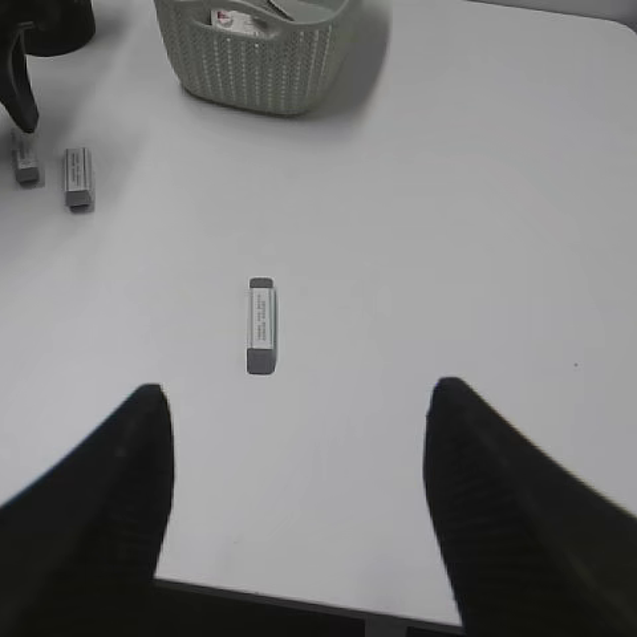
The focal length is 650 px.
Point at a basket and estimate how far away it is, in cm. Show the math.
Pixel: (279, 73)
Edges: (169, 57), (344, 57)
Apparent span = 344 - 169 = 175 px
Physical span ≈ 13.5 cm
Distance = focal length * physical span / apparent span = 650 * 13.5 / 175 = 50.1 cm
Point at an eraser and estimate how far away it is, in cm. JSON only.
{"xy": [262, 351], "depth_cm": 38.1}
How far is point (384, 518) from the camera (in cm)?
33.6
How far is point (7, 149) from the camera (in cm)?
48.1
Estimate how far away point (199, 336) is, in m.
0.395
